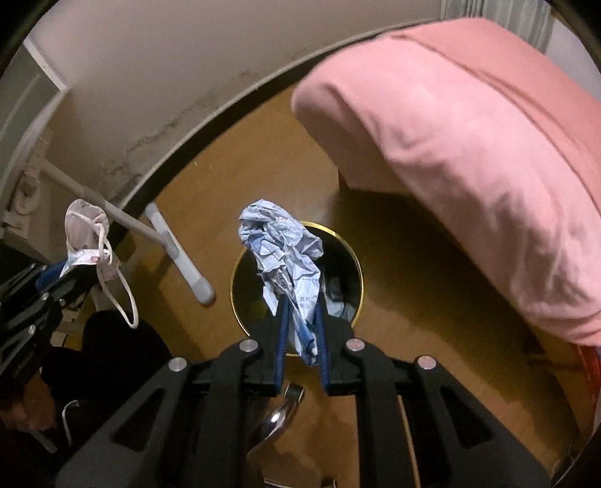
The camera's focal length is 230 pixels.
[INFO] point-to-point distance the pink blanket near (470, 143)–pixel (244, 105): 96.7 centimeters
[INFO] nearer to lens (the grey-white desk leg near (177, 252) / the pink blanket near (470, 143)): The pink blanket
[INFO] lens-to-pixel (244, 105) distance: 89.5 centimeters
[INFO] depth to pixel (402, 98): 27.3 centimeters
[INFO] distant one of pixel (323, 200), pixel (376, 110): Pixel (323, 200)
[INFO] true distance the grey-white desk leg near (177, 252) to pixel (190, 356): 36.2 centimeters
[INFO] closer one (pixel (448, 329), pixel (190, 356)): Pixel (448, 329)
